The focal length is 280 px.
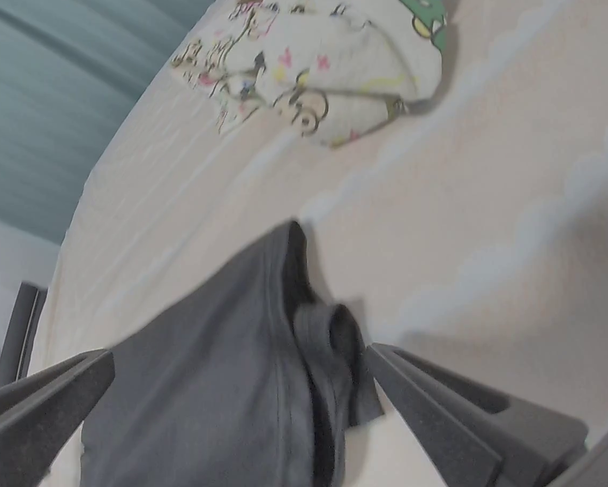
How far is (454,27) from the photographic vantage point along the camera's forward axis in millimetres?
143

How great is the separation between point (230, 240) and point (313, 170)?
0.270ft

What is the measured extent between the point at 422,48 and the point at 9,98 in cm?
198.2

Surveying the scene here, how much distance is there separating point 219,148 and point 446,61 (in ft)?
0.729

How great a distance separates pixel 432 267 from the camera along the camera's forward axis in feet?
0.396

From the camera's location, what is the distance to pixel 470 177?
121mm

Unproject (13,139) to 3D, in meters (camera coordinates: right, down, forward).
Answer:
(-1.792, -0.630, 1.047)

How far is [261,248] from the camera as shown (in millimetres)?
158

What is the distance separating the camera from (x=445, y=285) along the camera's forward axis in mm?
115

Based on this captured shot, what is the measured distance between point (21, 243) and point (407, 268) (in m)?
2.786

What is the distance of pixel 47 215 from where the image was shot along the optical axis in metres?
1.589

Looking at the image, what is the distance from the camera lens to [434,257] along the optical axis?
0.121m

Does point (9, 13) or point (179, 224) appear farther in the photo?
point (9, 13)

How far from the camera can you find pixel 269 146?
0.220 metres

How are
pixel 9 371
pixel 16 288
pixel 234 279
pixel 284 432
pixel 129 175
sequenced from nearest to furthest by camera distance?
pixel 284 432 → pixel 234 279 → pixel 129 175 → pixel 9 371 → pixel 16 288

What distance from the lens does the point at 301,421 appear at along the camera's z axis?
11.2 cm

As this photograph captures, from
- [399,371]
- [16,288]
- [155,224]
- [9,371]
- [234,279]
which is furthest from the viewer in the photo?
[16,288]

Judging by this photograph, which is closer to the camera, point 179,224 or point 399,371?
point 399,371

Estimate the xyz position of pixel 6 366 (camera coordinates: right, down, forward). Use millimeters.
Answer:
(-2023, 982, 1176)

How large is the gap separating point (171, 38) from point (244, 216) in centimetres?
141.3

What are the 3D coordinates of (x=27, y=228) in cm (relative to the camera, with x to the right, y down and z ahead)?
(-229.1, -7.0, 159.1)

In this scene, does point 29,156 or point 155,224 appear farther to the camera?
point 29,156

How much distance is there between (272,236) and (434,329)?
0.306ft
